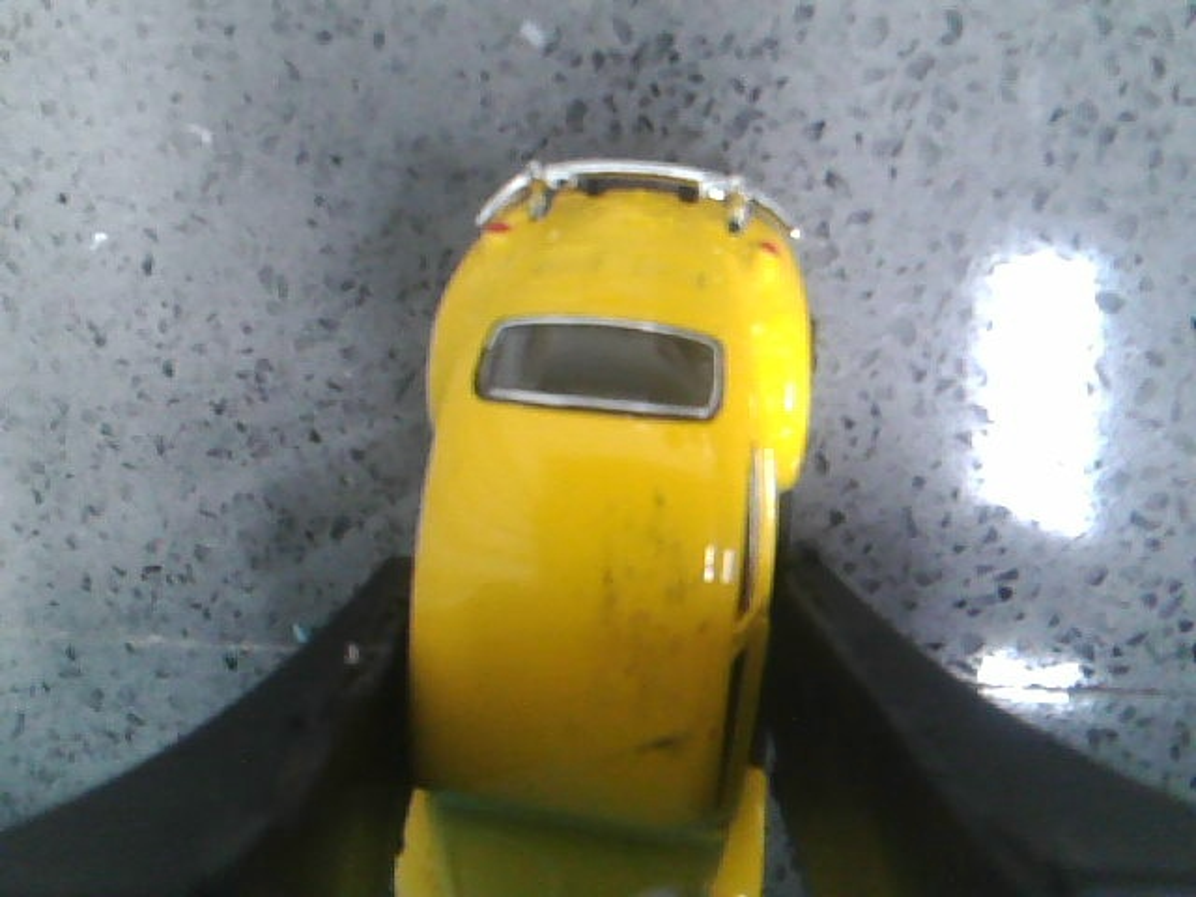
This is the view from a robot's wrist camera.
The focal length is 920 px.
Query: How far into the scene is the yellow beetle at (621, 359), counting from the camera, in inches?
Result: 3.4
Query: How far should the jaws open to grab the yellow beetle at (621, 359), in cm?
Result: 3.3
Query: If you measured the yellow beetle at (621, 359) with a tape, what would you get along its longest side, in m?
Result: 0.070
